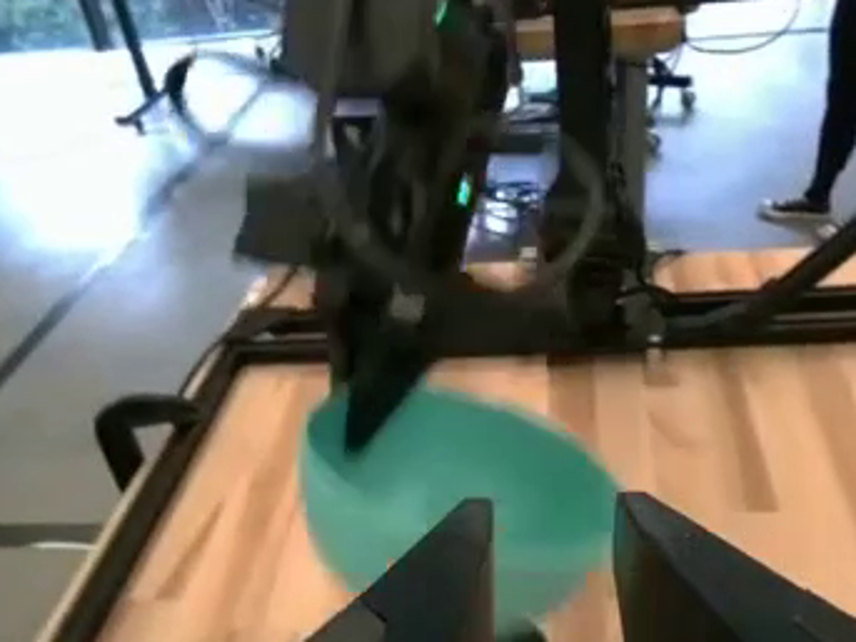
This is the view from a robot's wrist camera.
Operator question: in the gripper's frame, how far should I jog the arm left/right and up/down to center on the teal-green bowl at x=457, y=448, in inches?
Left 0.8 inches and down 4.5 inches.
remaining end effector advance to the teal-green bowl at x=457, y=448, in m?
About 0.282 metres.
